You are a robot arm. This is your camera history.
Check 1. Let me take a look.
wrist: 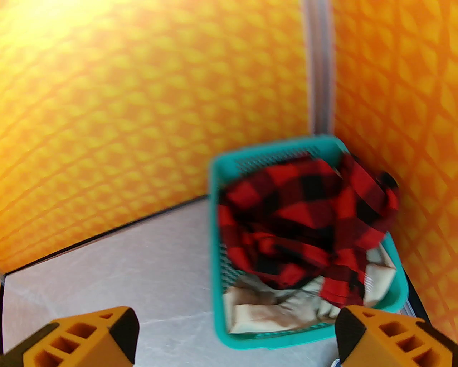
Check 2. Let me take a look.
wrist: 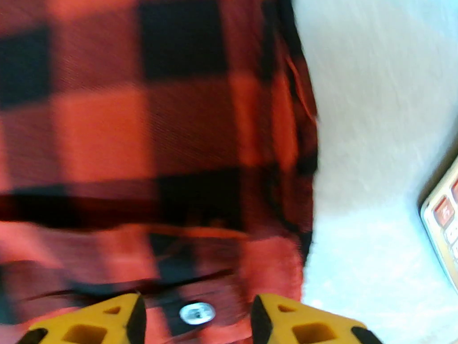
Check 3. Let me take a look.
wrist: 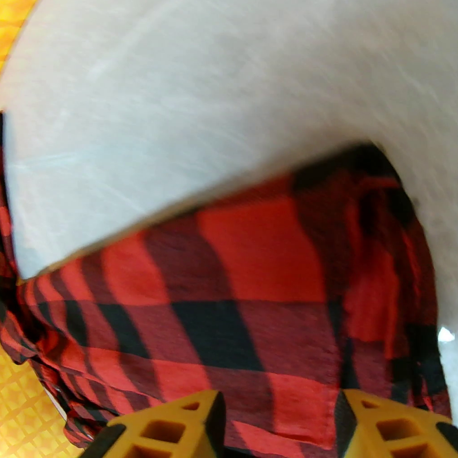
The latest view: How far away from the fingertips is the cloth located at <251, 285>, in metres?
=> 0.038 metres
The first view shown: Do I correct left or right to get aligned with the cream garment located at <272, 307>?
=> right
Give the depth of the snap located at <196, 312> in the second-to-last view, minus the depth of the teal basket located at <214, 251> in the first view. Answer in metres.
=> -0.193 metres
